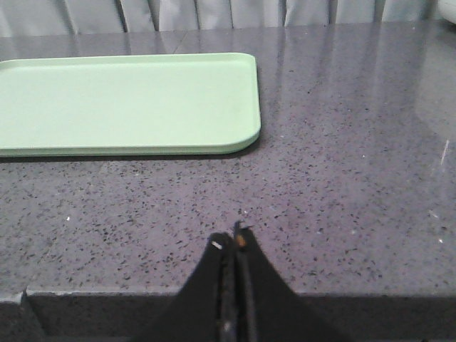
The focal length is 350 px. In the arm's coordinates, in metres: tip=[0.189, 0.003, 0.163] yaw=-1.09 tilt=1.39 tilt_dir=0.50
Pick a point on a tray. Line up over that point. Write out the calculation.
Tray: pixel (160, 103)
Where the gripper would land: below the image
Offset right in the image ≈ -0.080 m
Offset up in the image ≈ 0.277 m
Image right, in the arm's axes = (cos(yaw), sin(yaw)) = (cos(-1.09), sin(-1.09)) = (0.462, -0.887)
Image up, in the arm's axes = (-sin(yaw), cos(yaw)) = (0.887, 0.462)
Move = offset right × image right + offset up × image up = -0.080 × (0.462, -0.887) + 0.277 × (0.887, 0.462) = (0.209, 0.199) m
Goal = tip + move = (0.189, 0.003) + (0.209, 0.199) = (0.398, 0.202) m
Length of the move = √(0.209² + 0.199²) = 0.289 m
Lined up before moving (within 0.02 m)? 0.289 ≥ 0.02, so no
